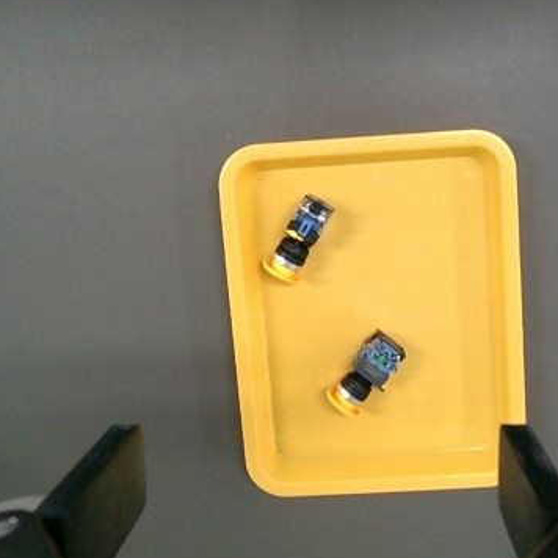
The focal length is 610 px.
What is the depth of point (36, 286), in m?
0.60
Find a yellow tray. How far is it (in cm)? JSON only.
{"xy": [413, 260], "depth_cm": 57.8}
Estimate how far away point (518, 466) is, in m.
0.13
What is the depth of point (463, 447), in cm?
59.7
